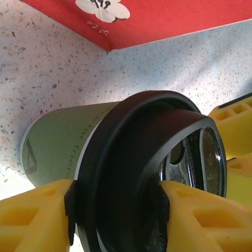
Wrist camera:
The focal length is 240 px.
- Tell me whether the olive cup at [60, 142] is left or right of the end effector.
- Left.
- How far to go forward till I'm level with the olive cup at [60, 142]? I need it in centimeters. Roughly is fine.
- 3 centimeters.
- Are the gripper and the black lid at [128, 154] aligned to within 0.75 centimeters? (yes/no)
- No.
